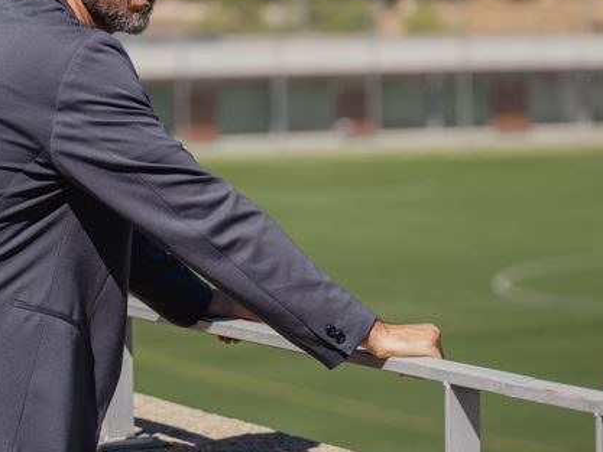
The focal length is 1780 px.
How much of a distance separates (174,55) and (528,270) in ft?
123

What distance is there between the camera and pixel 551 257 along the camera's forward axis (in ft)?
144

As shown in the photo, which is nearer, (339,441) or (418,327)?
(418,327)

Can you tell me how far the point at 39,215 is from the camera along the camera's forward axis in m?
3.88

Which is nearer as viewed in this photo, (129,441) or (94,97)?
(94,97)

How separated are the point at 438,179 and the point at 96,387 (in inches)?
2311

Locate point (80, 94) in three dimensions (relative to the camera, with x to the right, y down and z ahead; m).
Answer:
(-0.47, -0.28, 3.75)

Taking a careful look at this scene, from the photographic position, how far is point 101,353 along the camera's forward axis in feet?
13.2

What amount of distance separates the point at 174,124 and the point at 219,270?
74.0 metres

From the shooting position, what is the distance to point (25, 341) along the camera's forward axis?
3832mm

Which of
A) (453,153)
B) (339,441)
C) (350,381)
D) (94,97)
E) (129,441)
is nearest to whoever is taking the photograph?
(94,97)

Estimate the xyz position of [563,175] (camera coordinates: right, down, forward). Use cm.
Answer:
(948, -183, 6442)

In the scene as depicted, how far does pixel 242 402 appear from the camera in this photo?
89.3 ft

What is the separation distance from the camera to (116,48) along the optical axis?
3842 mm

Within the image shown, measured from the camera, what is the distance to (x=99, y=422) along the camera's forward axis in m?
4.08

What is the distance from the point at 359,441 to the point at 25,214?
68.0 ft

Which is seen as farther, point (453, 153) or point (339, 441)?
point (453, 153)

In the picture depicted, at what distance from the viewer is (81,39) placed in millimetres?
3791

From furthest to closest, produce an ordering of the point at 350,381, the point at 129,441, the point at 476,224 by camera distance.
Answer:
1. the point at 476,224
2. the point at 350,381
3. the point at 129,441

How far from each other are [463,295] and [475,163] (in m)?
31.2

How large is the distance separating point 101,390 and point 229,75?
74.2 meters

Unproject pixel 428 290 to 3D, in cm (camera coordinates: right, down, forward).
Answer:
(274, 140, 3829)

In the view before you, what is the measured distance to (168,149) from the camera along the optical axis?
378 centimetres
